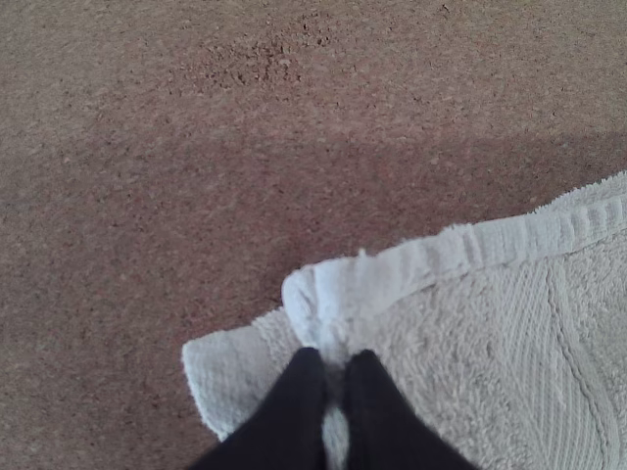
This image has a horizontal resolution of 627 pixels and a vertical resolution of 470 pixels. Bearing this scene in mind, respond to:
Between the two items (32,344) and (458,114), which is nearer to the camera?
(32,344)

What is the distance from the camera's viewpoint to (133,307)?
0.134m

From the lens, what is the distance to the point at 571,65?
0.163m

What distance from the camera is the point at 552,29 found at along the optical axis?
0.164 metres

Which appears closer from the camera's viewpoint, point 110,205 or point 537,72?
point 110,205

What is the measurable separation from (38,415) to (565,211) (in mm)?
164

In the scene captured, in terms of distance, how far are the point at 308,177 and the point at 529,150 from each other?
0.068 meters

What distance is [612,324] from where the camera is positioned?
13.4 centimetres

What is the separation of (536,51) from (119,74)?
13.5 centimetres

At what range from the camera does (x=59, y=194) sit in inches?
5.34

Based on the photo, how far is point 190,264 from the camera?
0.138 m

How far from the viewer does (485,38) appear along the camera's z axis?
0.159 meters

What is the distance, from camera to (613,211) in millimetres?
148

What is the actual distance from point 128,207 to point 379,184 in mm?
69

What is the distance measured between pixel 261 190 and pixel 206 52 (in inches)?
1.82

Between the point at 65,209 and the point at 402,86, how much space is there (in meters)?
0.104

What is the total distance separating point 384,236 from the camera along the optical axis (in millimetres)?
145

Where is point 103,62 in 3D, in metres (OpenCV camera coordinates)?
(-0.072, -0.056, 0.142)

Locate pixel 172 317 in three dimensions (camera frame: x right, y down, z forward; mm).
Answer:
(-43, 19, 135)

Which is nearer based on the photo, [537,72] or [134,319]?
[134,319]

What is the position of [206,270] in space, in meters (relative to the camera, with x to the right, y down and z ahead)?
(-0.034, 0.007, 0.138)
